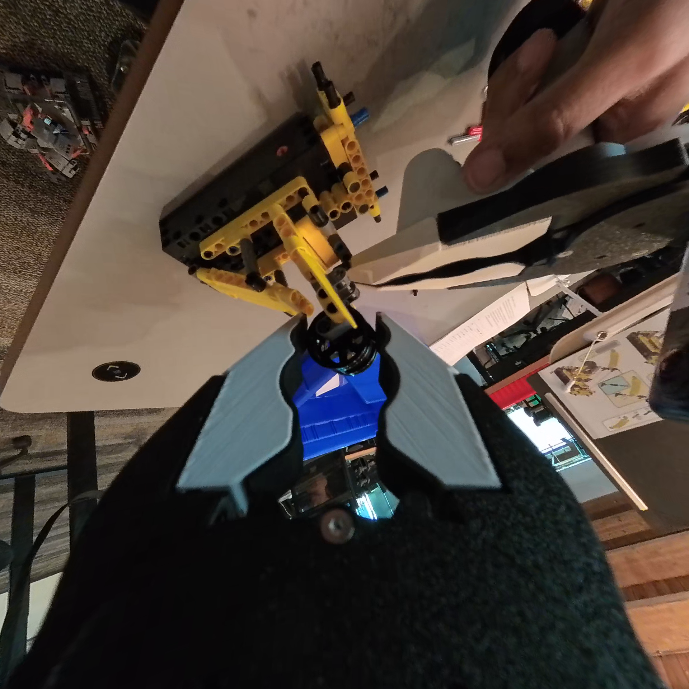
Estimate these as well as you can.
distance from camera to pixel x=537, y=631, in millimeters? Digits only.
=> 41
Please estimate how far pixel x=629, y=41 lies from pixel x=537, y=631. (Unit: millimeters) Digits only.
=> 164
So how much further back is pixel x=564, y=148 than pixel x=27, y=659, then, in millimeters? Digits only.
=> 78
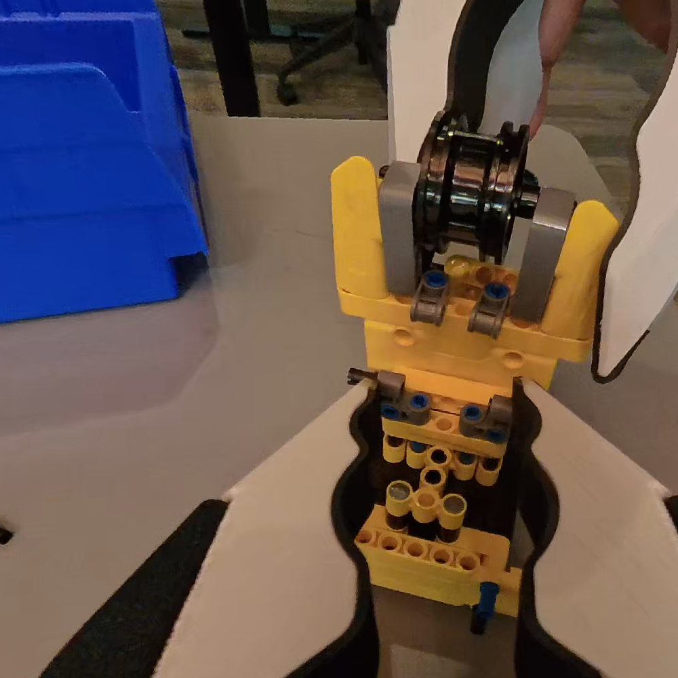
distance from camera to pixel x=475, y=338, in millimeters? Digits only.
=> 137
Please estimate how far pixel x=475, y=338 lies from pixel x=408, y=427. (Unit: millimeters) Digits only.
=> 33
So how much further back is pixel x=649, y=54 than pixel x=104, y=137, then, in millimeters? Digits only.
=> 2346
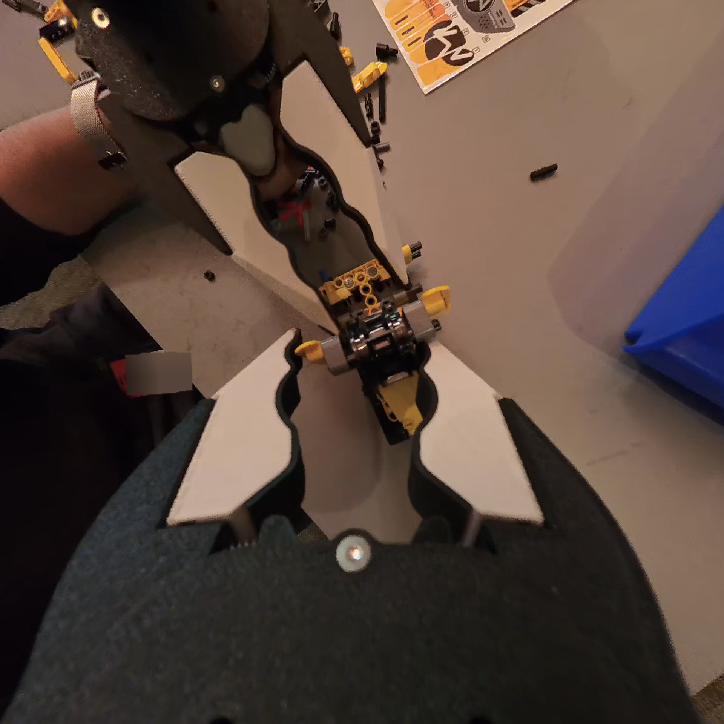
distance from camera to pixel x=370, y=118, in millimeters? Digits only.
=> 239
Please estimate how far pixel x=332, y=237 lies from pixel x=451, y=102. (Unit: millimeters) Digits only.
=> 133
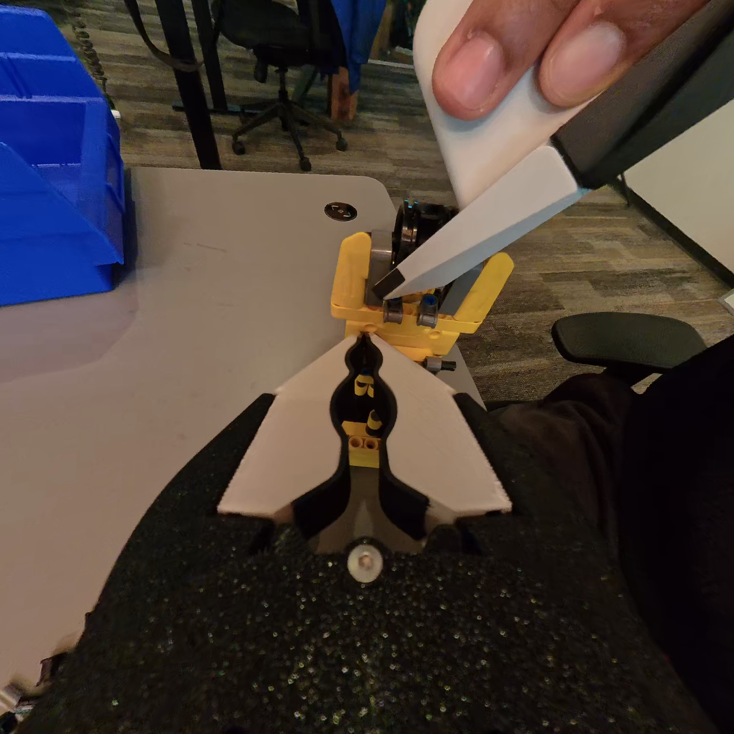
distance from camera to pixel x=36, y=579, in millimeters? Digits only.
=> 137
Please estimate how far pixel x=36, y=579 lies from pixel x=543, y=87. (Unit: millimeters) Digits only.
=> 255
